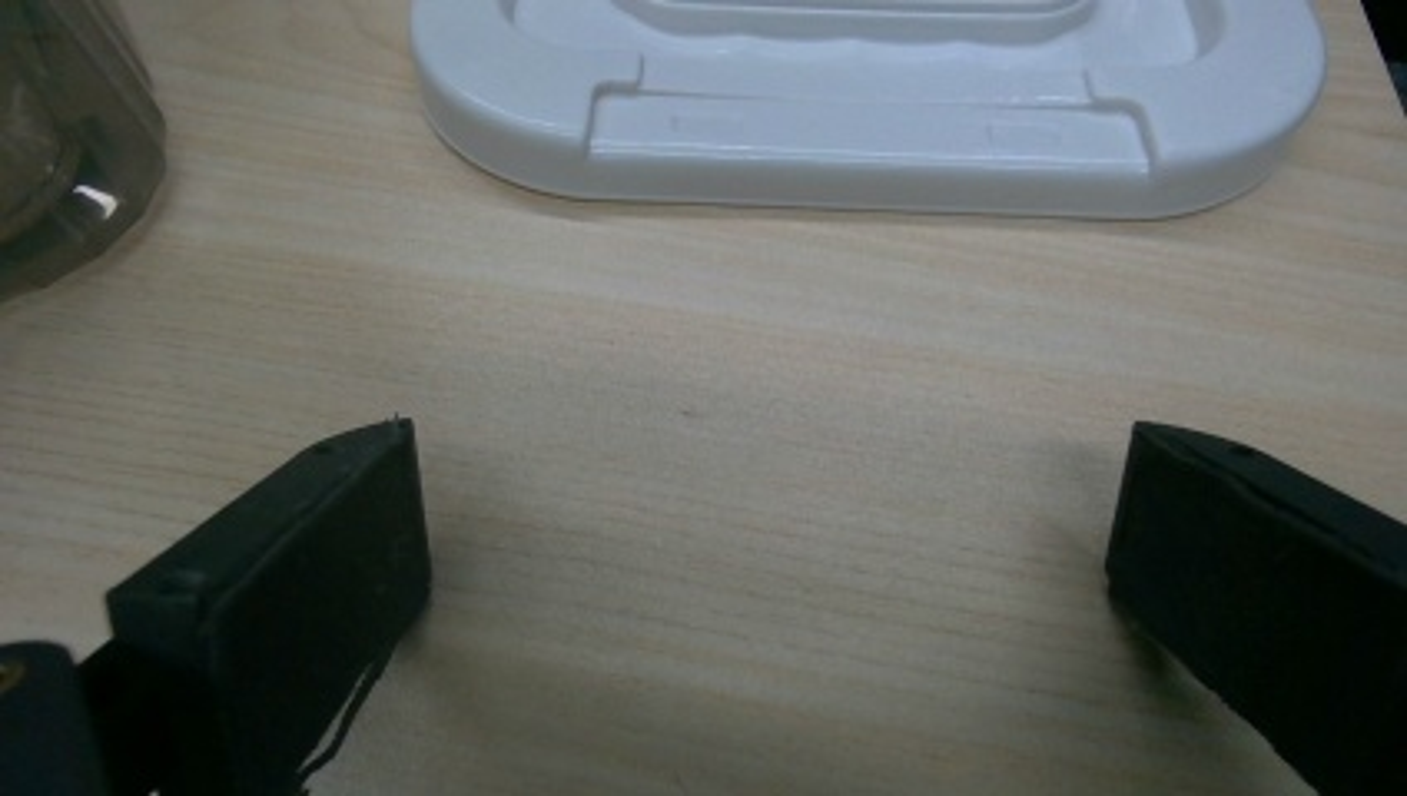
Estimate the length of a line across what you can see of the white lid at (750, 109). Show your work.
Actual span ≈ 15.1 cm
Endpoints: (429, 109), (1312, 109)
Span in pixels = 1312 − 429 = 883 px
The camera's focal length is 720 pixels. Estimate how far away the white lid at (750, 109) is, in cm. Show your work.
Distance from the camera = focal length × actual span ÷ span in pixels = 720 × 15.1 ÷ 883 = 12.3 cm
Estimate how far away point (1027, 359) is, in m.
0.113
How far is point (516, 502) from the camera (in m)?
0.102
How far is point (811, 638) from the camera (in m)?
0.094
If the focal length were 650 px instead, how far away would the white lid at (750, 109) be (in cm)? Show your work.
Distance from the camera = focal length × actual span ÷ span in pixels = 650 × 15.1 ÷ 883 = 11.1 cm
